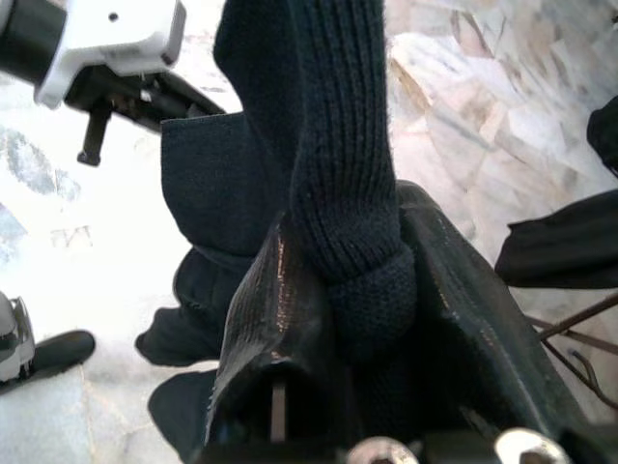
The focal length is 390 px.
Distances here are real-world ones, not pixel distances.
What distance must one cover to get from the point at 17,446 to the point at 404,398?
34.95 inches

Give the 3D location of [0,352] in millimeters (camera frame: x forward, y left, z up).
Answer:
(473, 374, -152)

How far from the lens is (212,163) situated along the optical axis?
12.7 centimetres

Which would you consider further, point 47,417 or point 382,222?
point 47,417

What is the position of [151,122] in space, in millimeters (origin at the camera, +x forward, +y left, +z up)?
(250, 101, 67)

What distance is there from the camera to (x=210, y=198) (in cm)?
13.3

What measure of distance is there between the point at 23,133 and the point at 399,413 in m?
1.09

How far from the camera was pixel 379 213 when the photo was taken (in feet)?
0.20

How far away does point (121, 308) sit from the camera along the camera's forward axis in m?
0.82

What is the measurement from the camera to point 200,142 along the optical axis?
0.13 metres

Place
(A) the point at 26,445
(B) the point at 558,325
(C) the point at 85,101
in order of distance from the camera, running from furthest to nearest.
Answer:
(B) the point at 558,325, (A) the point at 26,445, (C) the point at 85,101

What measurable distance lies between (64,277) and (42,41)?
2.443 ft

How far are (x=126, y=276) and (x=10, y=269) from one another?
213 millimetres

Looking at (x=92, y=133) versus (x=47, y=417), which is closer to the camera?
(x=92, y=133)

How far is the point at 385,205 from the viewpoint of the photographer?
62 millimetres

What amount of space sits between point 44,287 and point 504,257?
3.052ft

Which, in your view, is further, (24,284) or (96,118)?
(24,284)

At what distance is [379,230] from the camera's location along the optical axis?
0.06 meters

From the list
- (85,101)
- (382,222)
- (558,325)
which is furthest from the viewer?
(558,325)

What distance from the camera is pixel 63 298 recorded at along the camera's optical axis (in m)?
0.79

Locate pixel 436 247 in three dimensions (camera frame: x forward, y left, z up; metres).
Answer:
(0.065, -0.021, -0.003)

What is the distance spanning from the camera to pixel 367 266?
6.1 cm

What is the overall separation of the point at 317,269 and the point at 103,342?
870 mm
